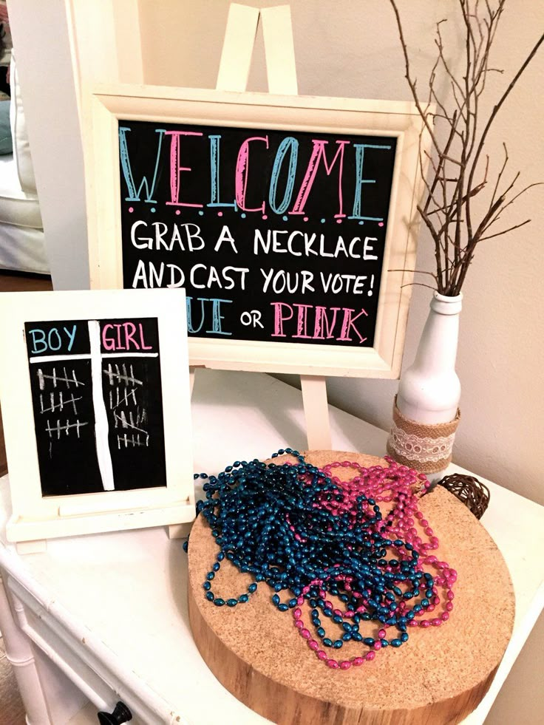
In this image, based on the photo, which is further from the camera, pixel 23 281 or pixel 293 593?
pixel 23 281

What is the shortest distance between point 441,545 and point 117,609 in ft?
1.25

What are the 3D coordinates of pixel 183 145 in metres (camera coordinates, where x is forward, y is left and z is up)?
(0.72, 0.11, 0.28)

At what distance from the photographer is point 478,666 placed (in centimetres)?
52

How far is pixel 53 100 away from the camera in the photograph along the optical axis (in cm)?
102

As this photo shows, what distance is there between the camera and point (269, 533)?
633mm

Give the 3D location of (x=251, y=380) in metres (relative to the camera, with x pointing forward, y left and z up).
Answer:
(1.07, 0.04, -0.04)

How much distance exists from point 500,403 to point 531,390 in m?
0.06

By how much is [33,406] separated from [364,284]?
45 cm

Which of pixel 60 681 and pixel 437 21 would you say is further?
pixel 60 681

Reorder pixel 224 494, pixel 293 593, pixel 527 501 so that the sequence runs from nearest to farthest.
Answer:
pixel 293 593 → pixel 224 494 → pixel 527 501

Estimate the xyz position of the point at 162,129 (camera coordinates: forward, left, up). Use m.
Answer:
(0.71, 0.14, 0.29)

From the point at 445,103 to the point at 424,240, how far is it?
0.19 m

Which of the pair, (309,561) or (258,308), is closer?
(309,561)

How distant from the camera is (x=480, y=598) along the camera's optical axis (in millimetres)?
590

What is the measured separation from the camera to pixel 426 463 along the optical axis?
781mm

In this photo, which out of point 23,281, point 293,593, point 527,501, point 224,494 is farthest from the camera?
point 23,281

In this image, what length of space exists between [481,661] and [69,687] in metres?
0.77

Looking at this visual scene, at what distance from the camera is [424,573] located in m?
0.61

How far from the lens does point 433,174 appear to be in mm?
809

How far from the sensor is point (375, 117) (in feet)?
2.24

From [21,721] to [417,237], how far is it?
121 centimetres

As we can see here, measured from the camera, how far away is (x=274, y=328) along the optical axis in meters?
0.81
